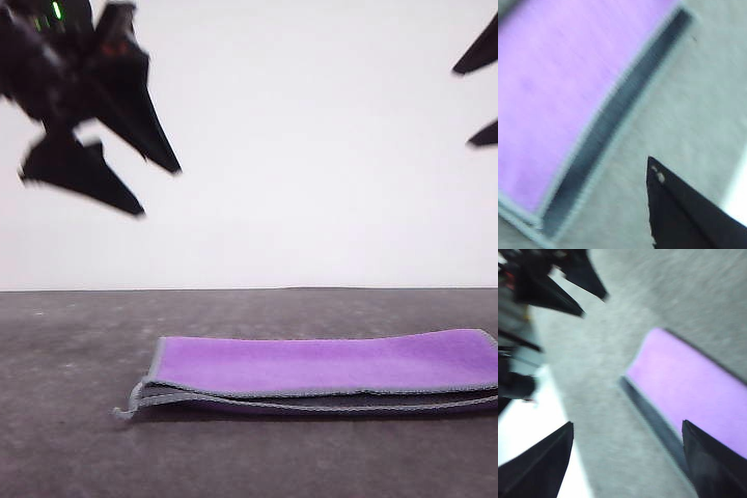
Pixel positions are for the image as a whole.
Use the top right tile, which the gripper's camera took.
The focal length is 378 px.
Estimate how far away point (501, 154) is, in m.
0.241
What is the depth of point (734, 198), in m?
0.381
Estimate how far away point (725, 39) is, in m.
0.410
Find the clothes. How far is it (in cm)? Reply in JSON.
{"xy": [556, 73], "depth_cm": 27.5}
